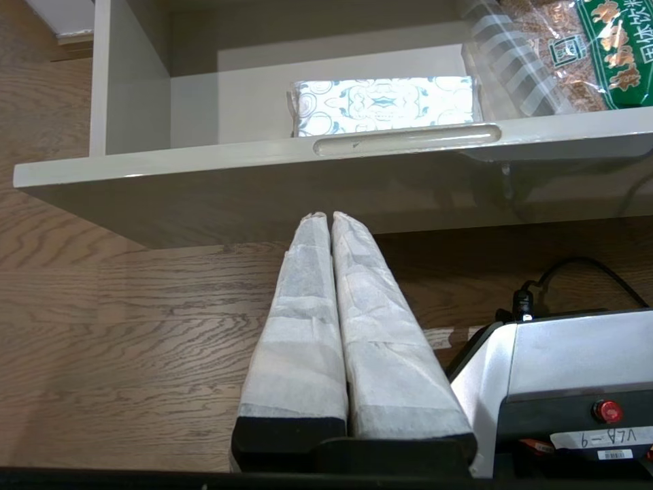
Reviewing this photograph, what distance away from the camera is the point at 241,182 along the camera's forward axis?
339 mm

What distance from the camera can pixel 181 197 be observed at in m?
0.361

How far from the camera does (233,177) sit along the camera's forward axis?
0.328 meters

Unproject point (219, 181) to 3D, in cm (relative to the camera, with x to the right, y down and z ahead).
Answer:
(-8.2, -4.8, 33.2)

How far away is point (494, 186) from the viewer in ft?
1.290

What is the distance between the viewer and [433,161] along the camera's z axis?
1.078ft

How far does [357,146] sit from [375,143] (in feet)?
0.040

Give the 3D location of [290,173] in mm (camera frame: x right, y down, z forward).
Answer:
(-28, -53, 328)

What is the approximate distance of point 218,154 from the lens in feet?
1.009

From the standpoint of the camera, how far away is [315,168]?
325 mm

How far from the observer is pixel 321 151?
12.37 inches

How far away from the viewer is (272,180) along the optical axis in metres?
0.337

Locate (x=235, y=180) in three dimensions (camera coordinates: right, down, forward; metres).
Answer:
(-0.069, -0.049, 0.331)
